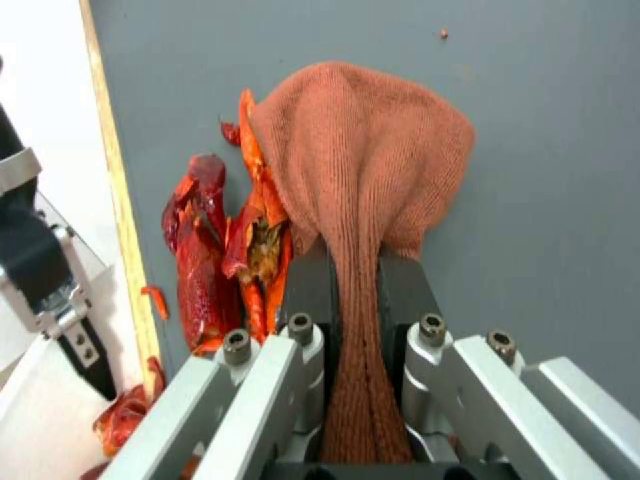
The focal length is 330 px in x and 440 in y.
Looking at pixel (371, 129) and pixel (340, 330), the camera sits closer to pixel (340, 330).
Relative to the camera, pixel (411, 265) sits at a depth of 111 mm.
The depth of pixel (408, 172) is 137 mm.
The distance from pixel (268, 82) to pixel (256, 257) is 127 mm.
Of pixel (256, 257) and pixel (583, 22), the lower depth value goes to pixel (256, 257).
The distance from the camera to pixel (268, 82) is 228 mm.
